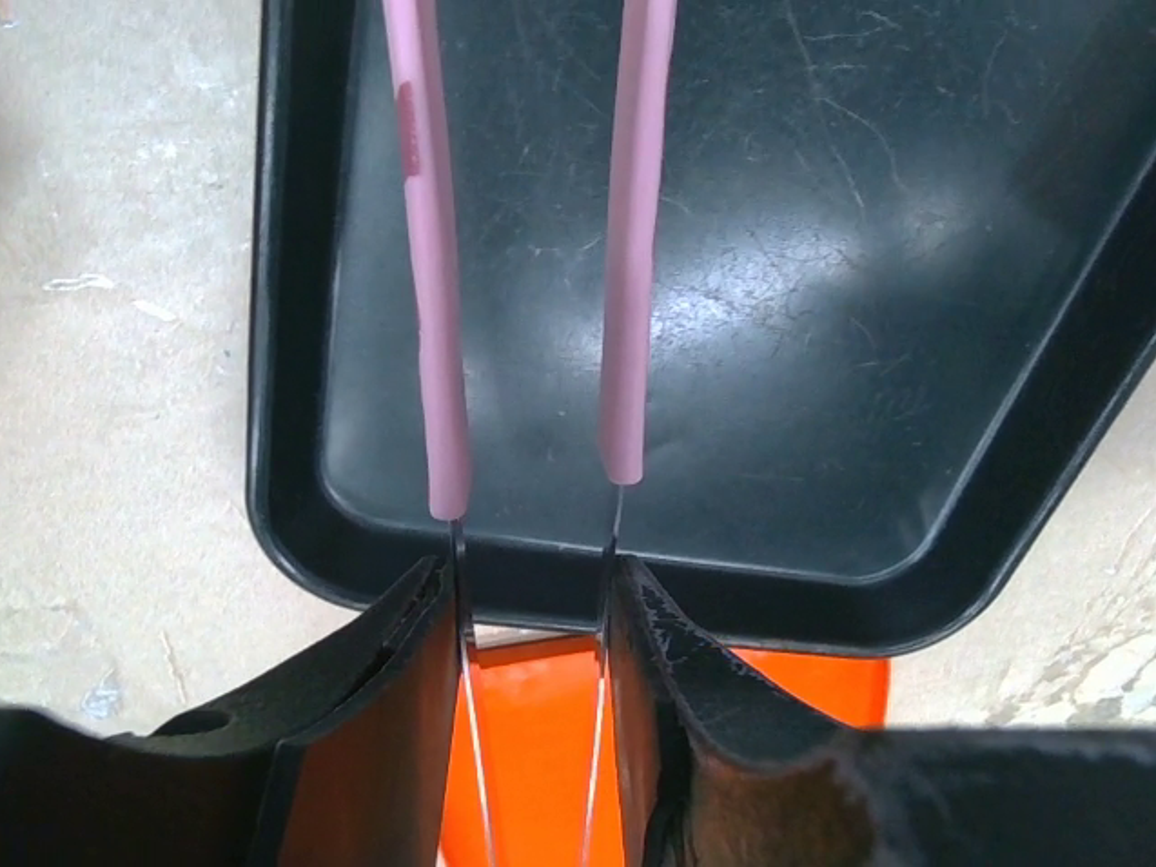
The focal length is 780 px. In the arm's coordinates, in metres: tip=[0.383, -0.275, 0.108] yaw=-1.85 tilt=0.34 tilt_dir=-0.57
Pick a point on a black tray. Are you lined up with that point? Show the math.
Black tray: pixel (973, 169)
Where the gripper would land: (516, 374)
Error right in the picture ≈ 0.124 m
Error up in the picture ≈ 0.057 m
Picture right, in the arm's axes = (cos(yaw), sin(yaw)) = (cos(-1.85), sin(-1.85)) = (-0.276, -0.961)
Picture up, in the arm's axes = (-sin(yaw), cos(yaw)) = (0.961, -0.276)
Move = error right · picture right + error up · picture up = 0.124 · (-0.276, -0.961) + 0.057 · (0.961, -0.276) = (0.021, -0.135) m
New position = tip + move = (0.383, -0.275) + (0.021, -0.135) = (0.404, -0.410) m
Length of the move = √(0.021² + (-0.135)²) = 0.137 m
Lined up (within 0.02 m)? 0.137 ≥ 0.02, so no
